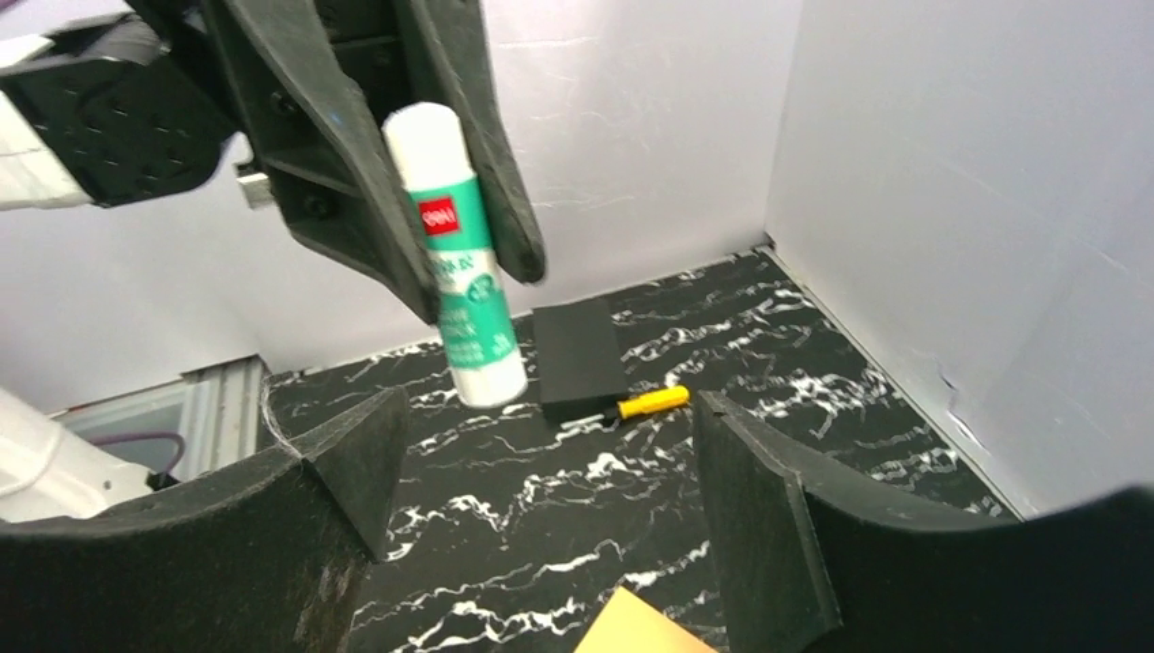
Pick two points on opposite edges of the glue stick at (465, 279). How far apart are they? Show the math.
Physical span ~ 7.4 cm
Edges: (416, 105), (500, 404)
Apparent span = sqrt((500 - 416)**2 + (404 - 105)**2) = 311 px
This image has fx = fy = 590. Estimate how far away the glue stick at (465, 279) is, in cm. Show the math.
Depth = focal length * physical span / apparent span = 590 * 7.4 / 311 = 14.0 cm
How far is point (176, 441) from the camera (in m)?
0.683
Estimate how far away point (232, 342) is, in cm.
73.7
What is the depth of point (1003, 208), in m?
0.528
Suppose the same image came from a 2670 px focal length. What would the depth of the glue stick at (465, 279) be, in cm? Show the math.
Depth = focal length * physical span / apparent span = 2670 * 7.4 / 311 = 63.5 cm
